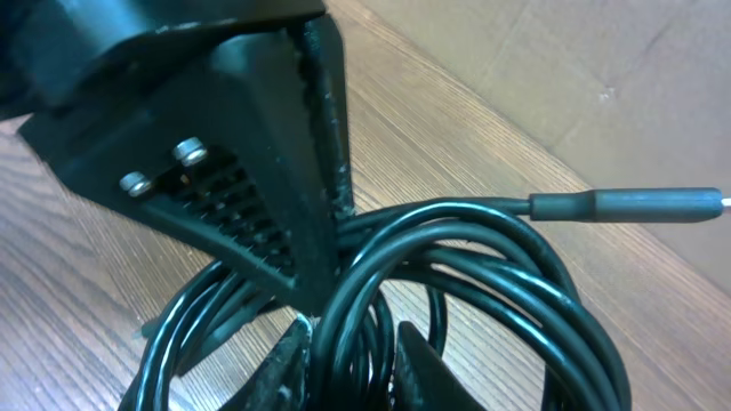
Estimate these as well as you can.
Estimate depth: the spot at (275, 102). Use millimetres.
73

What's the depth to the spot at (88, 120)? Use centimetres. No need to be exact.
7

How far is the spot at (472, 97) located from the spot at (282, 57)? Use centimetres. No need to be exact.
55

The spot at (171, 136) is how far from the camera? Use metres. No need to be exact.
0.07

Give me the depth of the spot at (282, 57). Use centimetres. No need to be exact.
8

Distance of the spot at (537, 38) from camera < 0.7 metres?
yes

